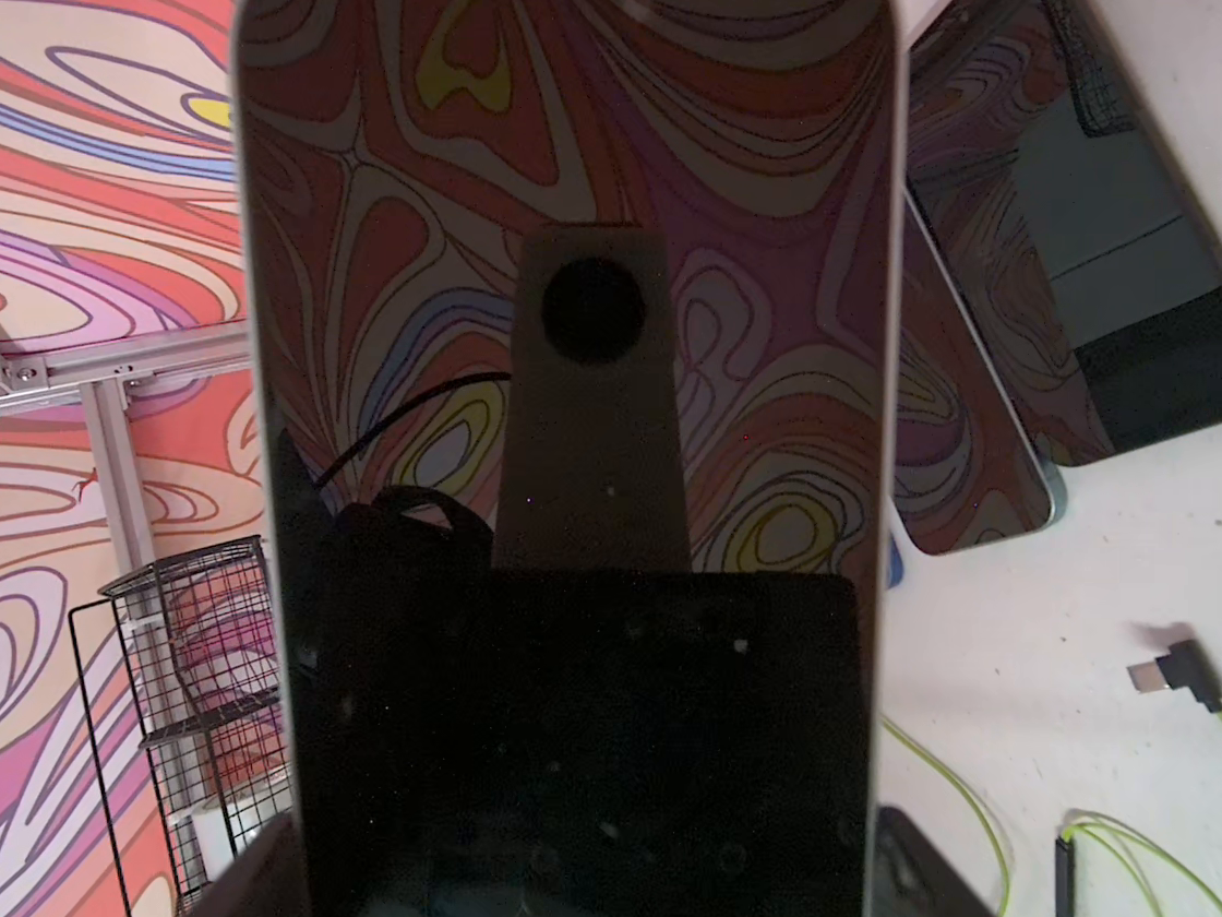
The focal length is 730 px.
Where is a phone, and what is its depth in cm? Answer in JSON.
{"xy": [1114, 322], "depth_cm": 22.8}
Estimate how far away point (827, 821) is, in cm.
8.8
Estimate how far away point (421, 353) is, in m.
0.086
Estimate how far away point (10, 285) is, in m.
0.554
